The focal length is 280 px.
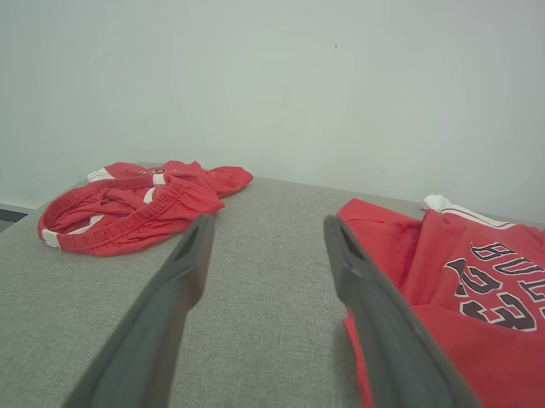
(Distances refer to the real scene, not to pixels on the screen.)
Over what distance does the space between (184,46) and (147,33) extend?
8.4cm

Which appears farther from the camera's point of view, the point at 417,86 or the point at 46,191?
the point at 46,191

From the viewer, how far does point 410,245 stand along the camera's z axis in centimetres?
33.8

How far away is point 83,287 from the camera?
240 millimetres

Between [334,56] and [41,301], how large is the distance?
2.106 ft

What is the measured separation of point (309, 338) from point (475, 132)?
0.677 metres

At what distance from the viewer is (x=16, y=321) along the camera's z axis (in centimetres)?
20.4

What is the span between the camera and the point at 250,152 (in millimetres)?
691

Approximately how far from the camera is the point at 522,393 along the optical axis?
0.199 m

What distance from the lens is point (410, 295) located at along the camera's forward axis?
0.251 m

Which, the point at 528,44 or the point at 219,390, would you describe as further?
the point at 528,44

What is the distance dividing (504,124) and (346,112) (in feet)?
1.210

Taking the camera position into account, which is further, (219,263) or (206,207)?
(206,207)

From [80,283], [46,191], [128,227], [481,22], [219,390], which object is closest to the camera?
[219,390]

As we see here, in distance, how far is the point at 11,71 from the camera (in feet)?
2.053

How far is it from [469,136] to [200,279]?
77.2 cm

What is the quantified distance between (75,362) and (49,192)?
78.8cm

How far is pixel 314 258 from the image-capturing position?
30.9 cm

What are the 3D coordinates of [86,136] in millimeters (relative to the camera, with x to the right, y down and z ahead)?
(-483, -177, 688)

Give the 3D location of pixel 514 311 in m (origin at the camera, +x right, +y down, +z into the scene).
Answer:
(0.245, 0.110, 0.275)

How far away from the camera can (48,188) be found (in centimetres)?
76.0

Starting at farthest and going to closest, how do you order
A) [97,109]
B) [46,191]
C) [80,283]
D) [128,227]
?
[46,191] → [97,109] → [128,227] → [80,283]

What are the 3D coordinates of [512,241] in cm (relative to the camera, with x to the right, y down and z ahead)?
(34.1, 5.3, 39.3)
